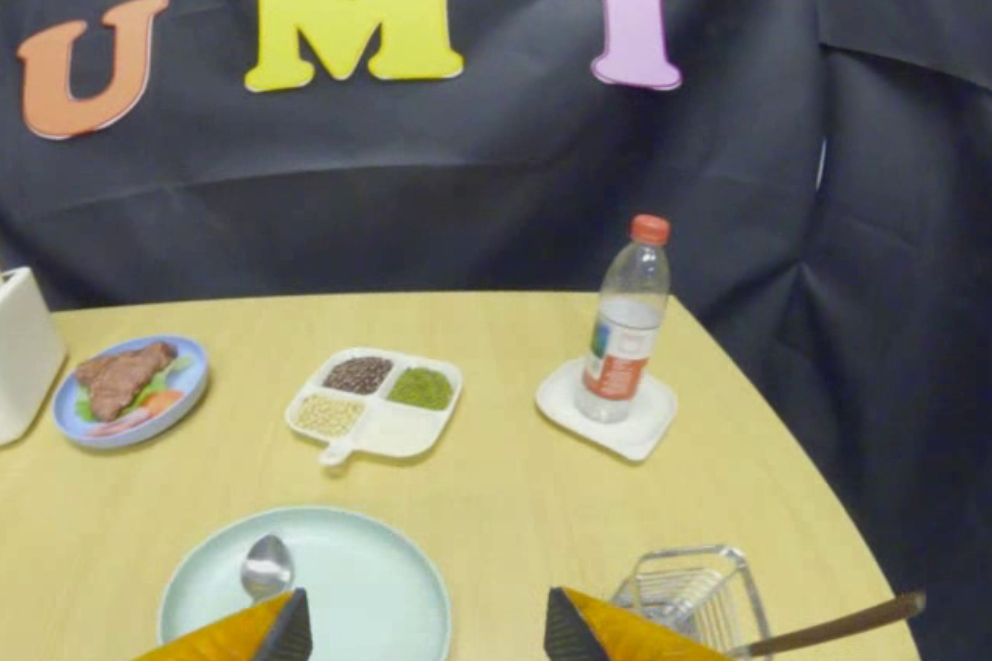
Width of the divided tray please. Approx. 18.0cm.
Farther one, the spoon or the table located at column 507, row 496? The table.
hey which is further back, the plate or the steak dish The steak dish.
Which sits further from the lens, the bottle or the holder? The bottle.
distance camera the divided tray Approx. 50.1cm.
